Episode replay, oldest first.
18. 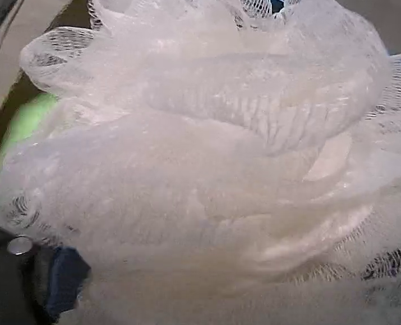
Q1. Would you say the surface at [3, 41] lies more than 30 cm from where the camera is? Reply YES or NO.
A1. YES

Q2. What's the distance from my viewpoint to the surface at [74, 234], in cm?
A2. 9.0

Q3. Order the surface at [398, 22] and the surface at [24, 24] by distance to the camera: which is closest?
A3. surface at [24, 24]

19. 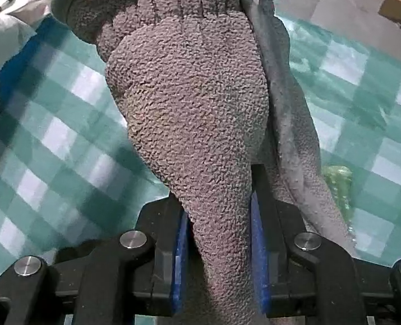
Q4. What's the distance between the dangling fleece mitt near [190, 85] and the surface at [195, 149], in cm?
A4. 1.7

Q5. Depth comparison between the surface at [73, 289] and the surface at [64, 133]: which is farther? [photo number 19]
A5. surface at [64, 133]

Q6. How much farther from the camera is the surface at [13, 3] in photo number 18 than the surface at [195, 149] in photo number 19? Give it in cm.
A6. 60.6

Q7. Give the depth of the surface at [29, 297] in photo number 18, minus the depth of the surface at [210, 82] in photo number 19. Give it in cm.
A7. -2.8

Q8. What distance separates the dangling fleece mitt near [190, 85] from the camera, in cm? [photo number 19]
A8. 9.2

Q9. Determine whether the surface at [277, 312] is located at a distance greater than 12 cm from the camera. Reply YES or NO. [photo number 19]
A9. NO

